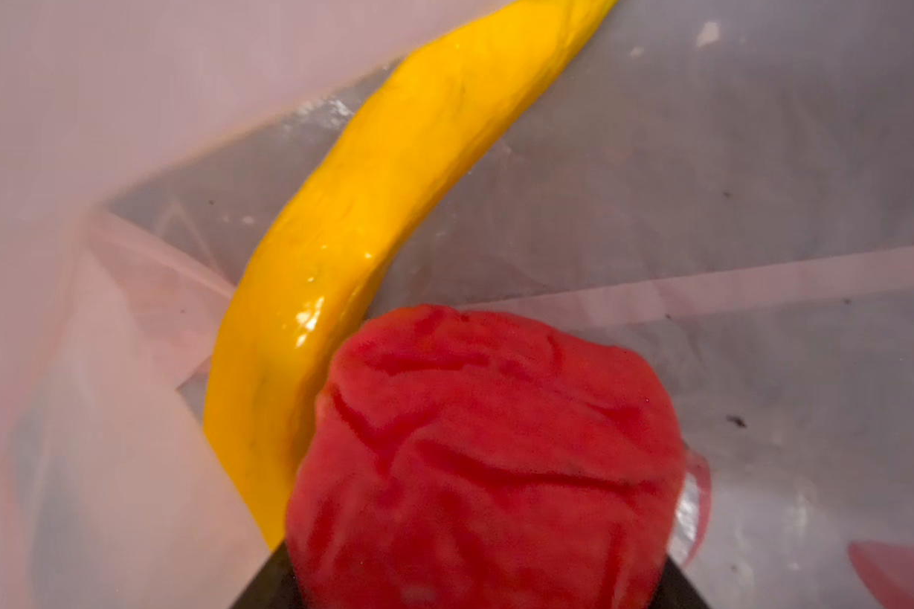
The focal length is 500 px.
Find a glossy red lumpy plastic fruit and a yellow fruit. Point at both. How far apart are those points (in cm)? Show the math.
Glossy red lumpy plastic fruit: at (420, 533), depth ≈ 6.7 cm
Yellow fruit: at (470, 81), depth ≈ 10.8 cm
Difference across the image ≈ 7.0 cm
Depth difference = 10.8 - 6.7 = 4.1 cm
Distance = √(difference across the image² + depth difference²) = √(7.0² + 4.1²) = 8.1 cm
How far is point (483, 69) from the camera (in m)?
0.108
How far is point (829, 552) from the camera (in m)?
0.122
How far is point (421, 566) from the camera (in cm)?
6.6
